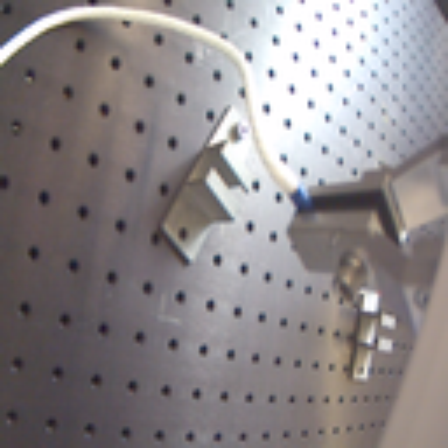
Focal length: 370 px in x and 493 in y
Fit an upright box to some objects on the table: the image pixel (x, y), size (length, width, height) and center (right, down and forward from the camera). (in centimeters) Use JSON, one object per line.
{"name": "silver metal bracket", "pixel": [218, 176], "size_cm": [8.5, 4.1, 3.5], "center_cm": [0.0, -1.9, 24.7]}

